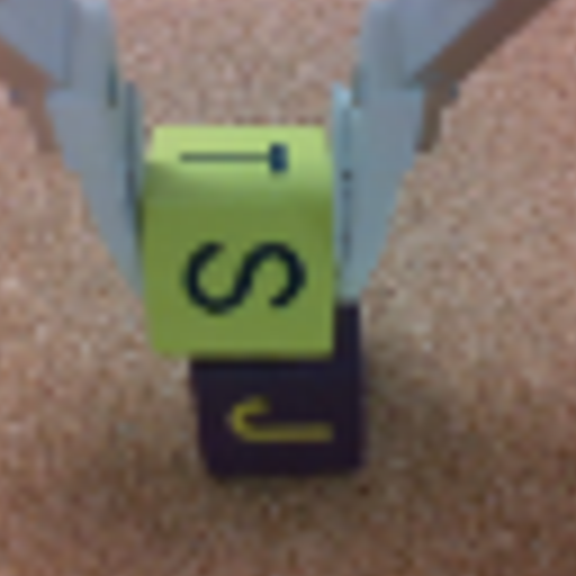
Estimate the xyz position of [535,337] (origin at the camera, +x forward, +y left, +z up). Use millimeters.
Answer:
(244, -63, -13)

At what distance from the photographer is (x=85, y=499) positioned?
216 mm

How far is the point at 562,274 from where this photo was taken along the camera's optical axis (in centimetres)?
25.8

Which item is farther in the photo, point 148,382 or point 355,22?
point 355,22

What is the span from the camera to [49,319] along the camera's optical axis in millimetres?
253

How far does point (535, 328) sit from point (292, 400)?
0.078 metres

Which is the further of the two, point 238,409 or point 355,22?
point 355,22

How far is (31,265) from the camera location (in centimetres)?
26.7

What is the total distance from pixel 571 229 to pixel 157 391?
12.5 cm

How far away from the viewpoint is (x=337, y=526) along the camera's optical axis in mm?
210

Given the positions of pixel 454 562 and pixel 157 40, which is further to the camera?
pixel 157 40

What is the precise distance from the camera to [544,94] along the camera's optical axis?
311mm

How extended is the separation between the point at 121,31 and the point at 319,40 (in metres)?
0.073

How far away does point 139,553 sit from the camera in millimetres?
207

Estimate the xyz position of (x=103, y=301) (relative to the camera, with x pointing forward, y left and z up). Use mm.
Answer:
(256, 50, -4)

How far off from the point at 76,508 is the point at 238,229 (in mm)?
82

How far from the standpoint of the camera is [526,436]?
223 mm

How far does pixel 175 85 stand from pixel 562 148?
0.421ft

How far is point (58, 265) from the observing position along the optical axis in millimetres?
267

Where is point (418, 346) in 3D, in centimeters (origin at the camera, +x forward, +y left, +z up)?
(24.3, -3.3, -1.5)

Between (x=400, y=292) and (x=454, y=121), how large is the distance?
0.251ft
